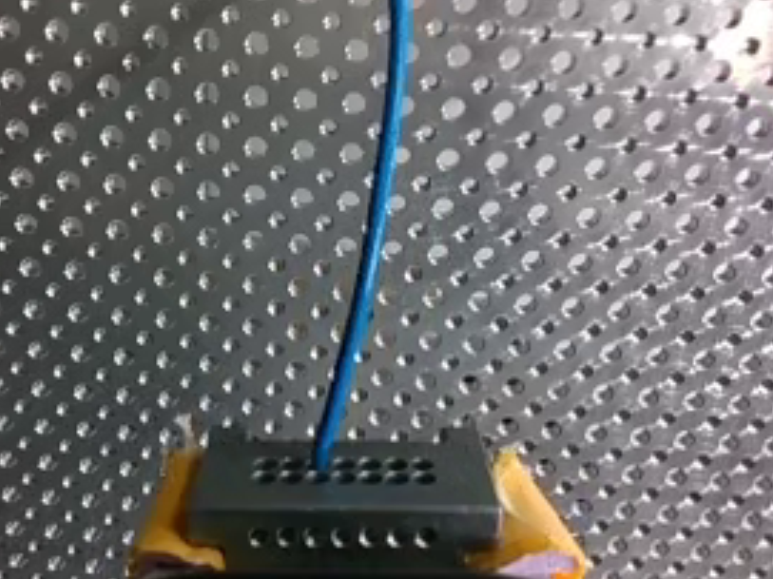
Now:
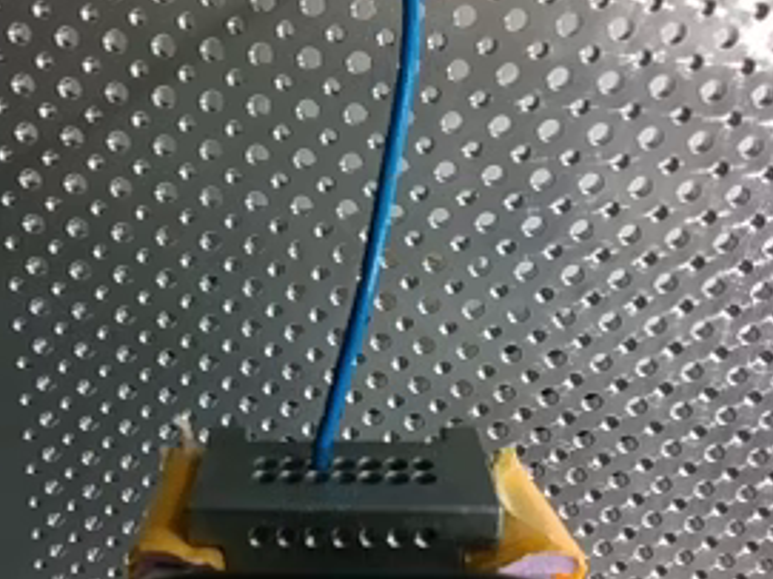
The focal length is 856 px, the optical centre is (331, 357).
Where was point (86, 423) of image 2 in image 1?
[6, 459]
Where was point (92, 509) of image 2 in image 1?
[17, 546]
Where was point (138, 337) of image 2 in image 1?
[52, 372]
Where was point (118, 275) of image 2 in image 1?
[29, 309]
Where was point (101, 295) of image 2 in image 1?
[12, 330]
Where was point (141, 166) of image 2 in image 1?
[46, 201]
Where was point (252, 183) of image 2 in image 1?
[157, 216]
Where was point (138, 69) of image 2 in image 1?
[37, 106]
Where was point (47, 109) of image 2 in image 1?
out of view
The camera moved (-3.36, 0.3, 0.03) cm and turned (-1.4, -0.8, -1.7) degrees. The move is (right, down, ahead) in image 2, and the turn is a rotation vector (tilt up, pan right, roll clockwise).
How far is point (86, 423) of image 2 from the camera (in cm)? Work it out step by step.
Same point in image 1: (6, 459)
Lens distortion: small
With the camera's turn undone = (6, 459) rotated by (1.4, 0.8, 1.7) degrees = (18, 428)
Parallax in x = 18 − 86 = -68 px
Pixels from centre = 18 − 331 = -313 px
Depth = (focal length × move right − pixels from centre × move ahead) / parallax = (856 × (-3.36) − (-313) × 0.03) / (-68) = (-2876.16 − (-9.39)) / (-68) = -2866.77 / (-68) = 42.2 cm
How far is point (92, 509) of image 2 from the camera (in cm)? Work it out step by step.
Same point in image 1: (17, 546)
Lens distortion: small
With the camera's turn undone = (17, 546) rotated by (1.4, 0.8, 1.7) degrees = (27, 514)
Parallax in x = 27 − 92 = -65 px
Pixels from centre = 27 − 331 = -304 px
Depth = (focal length × move right − pixels from centre × move ahead) / parallax = (856 × (-3.36) − (-304) × 0.03) / (-65) = (-2876.16 − (-9.12)) / (-65) = -2867.04 / (-65) = 44.1 cm
